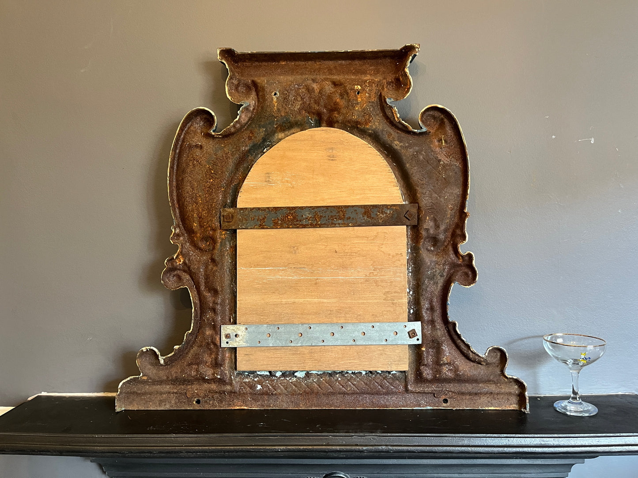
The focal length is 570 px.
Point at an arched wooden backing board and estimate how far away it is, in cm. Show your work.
Location: (321, 253)
Opposite edges: (321, 127), (322, 368)
Apparent size = √((322 − 321)² + (368 − 127)²) = 241 px
Actual size ≈ 35.7 cm
Depth = focal length × actual size / apparent size = 570 × 35.7 / 241 = 84.4 cm
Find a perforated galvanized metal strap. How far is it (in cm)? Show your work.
Location: (322, 333)
Opposite edges: (223, 335), (420, 333)
Apparent size = √((420 − 223)² + (335 − 333)²) = 197 px
Actual size ≈ 29.0 cm
Depth = focal length × actual size / apparent size = 570 × 29.0 / 197 = 83.9 cm
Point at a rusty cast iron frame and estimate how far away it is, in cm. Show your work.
Location: (212, 245)
Opposite edges: (311, 54), (326, 405)
Apparent size = √((326 − 311)² + (405 − 54)²) = 351 px
Actual size ≈ 52.5 cm
Depth = focal length × actual size / apparent size = 570 × 52.5 / 351 = 85.3 cm
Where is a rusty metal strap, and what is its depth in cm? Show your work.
Location: (319, 215)
Opposite edges: (219, 217), (417, 211)
Apparent size = √((417 − 219)² + (217 − 211)²) = 198 px
Actual size ≈ 29.2 cm
Depth = focal length × actual size / apparent size = 570 × 29.2 / 198 = 84.1 cm
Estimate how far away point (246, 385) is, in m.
0.85
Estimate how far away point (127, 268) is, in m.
0.90
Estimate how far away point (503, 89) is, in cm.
88.9
